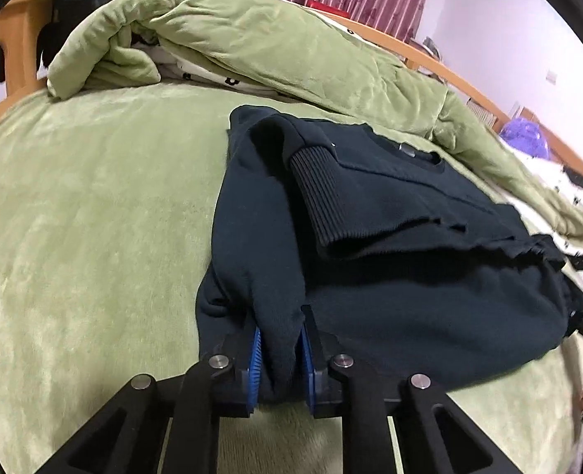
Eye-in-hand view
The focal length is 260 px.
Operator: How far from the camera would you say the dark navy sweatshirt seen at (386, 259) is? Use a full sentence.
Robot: Seen from the camera, the dark navy sweatshirt seen at (386, 259) lies at a depth of 16.8 cm.
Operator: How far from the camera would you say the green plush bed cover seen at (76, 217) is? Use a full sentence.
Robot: Seen from the camera, the green plush bed cover seen at (76, 217) lies at a depth of 14.5 cm.
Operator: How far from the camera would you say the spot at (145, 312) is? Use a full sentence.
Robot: Seen from the camera, the spot at (145, 312) lies at a depth of 11.9 cm.
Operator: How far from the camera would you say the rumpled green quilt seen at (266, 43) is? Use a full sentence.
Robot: Seen from the camera, the rumpled green quilt seen at (266, 43) lies at a depth of 39.6 cm.
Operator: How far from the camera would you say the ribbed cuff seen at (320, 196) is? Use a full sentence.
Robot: Seen from the camera, the ribbed cuff seen at (320, 196) lies at a depth of 13.5 cm.
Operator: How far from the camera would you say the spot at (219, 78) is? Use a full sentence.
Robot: Seen from the camera, the spot at (219, 78) lies at a depth of 41.0 cm.
